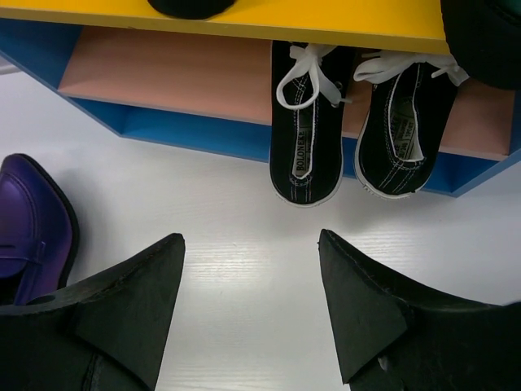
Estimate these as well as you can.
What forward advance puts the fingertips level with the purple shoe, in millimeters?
154mm

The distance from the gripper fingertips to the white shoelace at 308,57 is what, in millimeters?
146mm

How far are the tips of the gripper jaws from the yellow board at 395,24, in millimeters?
141mm

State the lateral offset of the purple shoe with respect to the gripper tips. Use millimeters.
277mm left

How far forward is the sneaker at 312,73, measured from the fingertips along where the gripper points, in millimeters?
134mm

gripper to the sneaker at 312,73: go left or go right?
right

